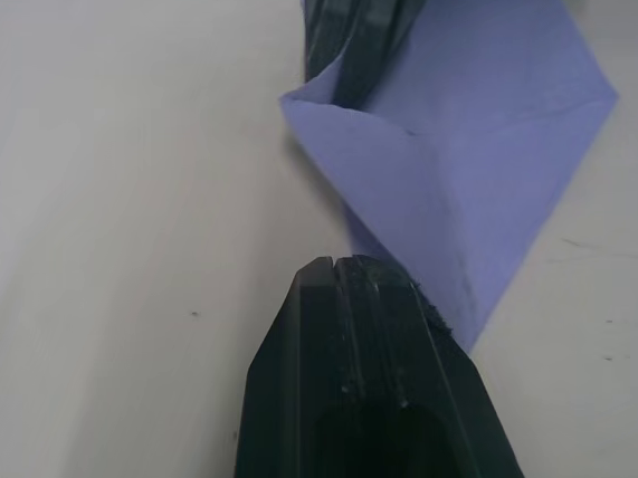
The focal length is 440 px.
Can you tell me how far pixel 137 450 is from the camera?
0.310 ft

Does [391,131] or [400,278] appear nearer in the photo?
[400,278]

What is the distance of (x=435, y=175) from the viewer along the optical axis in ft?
0.34

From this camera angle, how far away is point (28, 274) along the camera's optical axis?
0.12 meters

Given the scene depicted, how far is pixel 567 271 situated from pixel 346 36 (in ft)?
0.24

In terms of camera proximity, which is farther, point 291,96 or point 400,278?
point 291,96

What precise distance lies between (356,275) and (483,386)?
2.5 cm

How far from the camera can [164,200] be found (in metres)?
0.12

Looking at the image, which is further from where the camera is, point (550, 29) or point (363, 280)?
point (550, 29)

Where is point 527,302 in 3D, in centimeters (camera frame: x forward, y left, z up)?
(9.4, -4.4, -1.3)

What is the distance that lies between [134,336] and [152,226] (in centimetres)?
3.2

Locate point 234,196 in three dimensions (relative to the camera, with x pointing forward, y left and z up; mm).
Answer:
(121, 23, 12)

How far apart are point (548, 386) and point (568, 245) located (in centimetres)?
3.1

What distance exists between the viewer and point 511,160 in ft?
0.35

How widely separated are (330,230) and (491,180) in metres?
0.04

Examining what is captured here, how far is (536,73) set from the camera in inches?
4.48

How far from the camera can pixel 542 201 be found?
0.10 meters

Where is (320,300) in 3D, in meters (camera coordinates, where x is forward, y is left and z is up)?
(0.069, 0.000, -0.010)

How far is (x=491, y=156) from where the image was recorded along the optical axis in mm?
106

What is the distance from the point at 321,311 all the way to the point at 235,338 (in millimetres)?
42

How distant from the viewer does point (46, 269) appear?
0.393 feet
